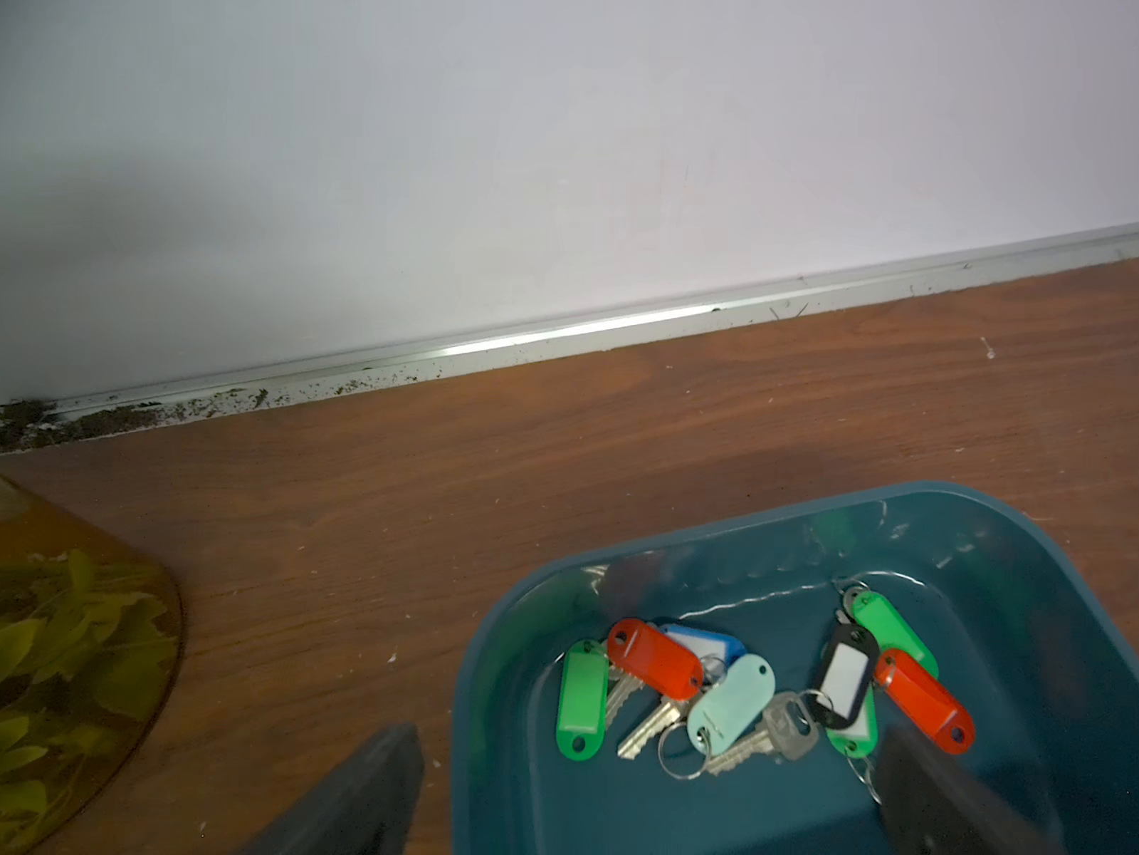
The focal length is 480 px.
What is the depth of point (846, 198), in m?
0.330
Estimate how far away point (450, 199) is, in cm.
27.5
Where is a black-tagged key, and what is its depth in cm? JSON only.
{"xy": [843, 675], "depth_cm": 22.5}
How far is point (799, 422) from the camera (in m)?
0.313
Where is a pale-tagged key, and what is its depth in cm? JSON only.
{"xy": [777, 737], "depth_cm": 21.6}
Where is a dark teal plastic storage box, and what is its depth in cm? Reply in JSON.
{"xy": [1085, 752], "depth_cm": 19.4}
